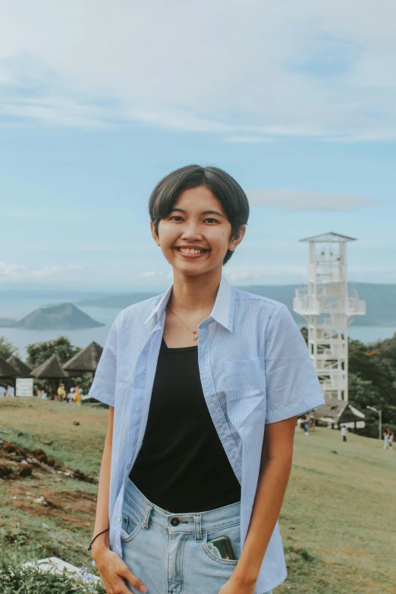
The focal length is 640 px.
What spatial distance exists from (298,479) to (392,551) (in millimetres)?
3607

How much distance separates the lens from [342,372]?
34875mm

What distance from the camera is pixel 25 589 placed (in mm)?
3756

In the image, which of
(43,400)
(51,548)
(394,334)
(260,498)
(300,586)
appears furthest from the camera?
(394,334)

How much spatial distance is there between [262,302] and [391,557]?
7.03 metres

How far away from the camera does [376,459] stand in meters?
18.0

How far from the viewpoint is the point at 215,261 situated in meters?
2.14

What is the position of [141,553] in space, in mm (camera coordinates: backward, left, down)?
(-2090, 184, 834)

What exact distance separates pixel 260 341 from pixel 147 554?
0.78 m

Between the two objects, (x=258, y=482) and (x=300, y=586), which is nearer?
(x=258, y=482)

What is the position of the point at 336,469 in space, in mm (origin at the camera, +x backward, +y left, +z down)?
(-14195, -3058, 3820)

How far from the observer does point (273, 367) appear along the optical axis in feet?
6.60

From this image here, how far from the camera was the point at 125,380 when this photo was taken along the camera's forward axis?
220 centimetres

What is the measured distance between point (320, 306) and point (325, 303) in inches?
18.7

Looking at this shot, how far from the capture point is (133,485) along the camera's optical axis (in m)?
2.19

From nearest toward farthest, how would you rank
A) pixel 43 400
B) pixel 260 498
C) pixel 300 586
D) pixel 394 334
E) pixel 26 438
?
pixel 260 498, pixel 300 586, pixel 26 438, pixel 43 400, pixel 394 334

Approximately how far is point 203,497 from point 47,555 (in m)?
3.38

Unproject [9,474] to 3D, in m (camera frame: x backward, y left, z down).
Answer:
(-6.81, 2.00, 1.88)

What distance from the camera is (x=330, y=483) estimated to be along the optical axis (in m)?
12.3

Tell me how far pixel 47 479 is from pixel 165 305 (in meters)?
5.50

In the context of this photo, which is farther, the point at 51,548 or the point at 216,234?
the point at 51,548

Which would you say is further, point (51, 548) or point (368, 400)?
point (368, 400)

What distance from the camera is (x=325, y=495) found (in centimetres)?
1130
